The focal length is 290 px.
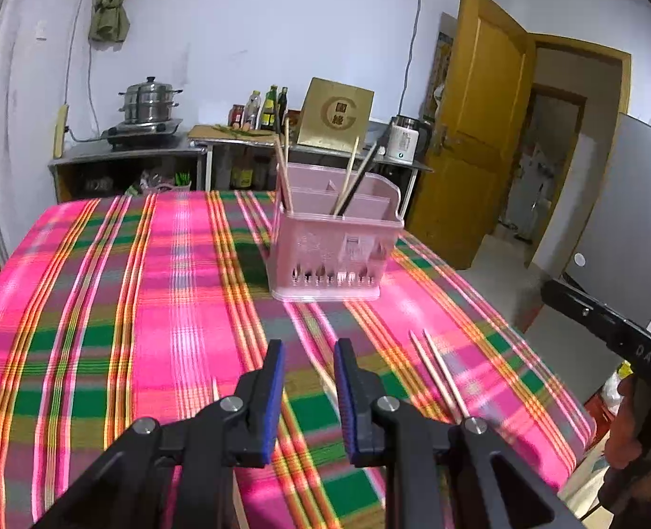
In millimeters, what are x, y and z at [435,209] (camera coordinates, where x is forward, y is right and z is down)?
(1666, 672, -335)

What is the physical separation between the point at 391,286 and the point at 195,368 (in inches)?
11.30

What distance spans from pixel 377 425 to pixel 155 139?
1.244m

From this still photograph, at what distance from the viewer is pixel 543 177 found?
315.0 centimetres

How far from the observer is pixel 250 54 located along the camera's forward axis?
120.6 centimetres

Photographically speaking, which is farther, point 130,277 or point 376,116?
point 376,116

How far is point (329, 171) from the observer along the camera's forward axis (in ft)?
1.201

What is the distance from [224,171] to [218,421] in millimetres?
1511

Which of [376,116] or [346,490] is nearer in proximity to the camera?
[346,490]

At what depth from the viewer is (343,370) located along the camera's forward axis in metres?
0.096

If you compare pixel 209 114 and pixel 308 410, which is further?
pixel 209 114

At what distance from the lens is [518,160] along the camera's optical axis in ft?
9.123

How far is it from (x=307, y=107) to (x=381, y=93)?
72.5 centimetres

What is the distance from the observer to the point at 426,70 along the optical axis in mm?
1517

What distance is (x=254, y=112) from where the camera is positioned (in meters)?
1.374

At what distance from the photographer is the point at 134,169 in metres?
1.070

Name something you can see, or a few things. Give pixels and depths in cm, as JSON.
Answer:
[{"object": "pink caddy", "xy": [336, 251], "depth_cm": 32.8}, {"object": "plaid table", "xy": [132, 279], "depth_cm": 30.6}]

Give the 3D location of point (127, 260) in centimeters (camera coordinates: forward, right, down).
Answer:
(33.3, -27.1, -0.7)
